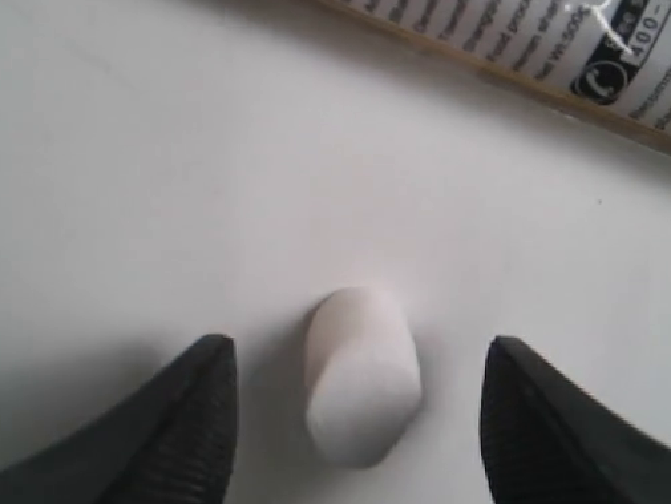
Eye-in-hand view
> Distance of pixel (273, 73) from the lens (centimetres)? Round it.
13 centimetres
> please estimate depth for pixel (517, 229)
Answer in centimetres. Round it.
13 centimetres
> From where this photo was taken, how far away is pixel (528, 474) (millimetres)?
95 millimetres
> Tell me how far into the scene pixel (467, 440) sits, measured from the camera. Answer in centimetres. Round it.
15 centimetres
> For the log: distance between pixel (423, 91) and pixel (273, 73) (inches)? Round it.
1 inch
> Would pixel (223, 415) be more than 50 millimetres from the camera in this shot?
yes
